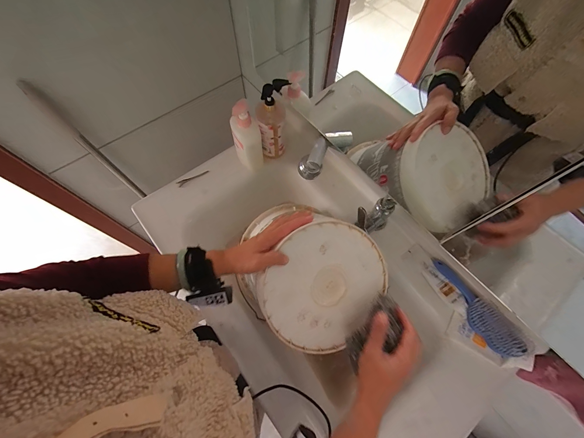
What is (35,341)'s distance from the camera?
0.196 m

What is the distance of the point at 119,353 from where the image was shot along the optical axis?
9.53 inches

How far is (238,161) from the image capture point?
2.243ft

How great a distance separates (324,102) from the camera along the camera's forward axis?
798mm

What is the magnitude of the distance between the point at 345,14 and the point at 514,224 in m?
0.916

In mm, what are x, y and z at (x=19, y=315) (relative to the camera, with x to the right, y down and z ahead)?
(-223, 79, 215)

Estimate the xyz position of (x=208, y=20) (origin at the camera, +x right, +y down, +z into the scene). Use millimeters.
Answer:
(-299, -707, 936)

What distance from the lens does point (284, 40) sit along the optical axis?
0.880m

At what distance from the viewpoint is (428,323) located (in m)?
0.561

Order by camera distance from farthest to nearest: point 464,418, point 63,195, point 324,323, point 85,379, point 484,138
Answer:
point 63,195 > point 484,138 > point 464,418 > point 324,323 > point 85,379

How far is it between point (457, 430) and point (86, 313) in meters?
0.634

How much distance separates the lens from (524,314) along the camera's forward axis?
21.94 inches

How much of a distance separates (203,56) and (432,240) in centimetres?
106.2

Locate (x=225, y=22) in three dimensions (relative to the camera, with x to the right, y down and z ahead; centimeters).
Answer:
(-23.9, -70.5, 94.2)

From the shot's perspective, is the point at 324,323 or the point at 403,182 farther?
the point at 403,182

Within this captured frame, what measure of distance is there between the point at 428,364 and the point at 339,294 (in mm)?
275

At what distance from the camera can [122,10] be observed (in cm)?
72.5

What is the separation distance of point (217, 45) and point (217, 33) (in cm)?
4.7

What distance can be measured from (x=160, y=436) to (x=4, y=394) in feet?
0.371

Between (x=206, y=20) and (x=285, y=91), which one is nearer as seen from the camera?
(x=285, y=91)

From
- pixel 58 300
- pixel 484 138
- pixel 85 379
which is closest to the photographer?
pixel 85 379

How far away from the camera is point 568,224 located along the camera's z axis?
5.124 ft

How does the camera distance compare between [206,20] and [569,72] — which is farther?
[206,20]
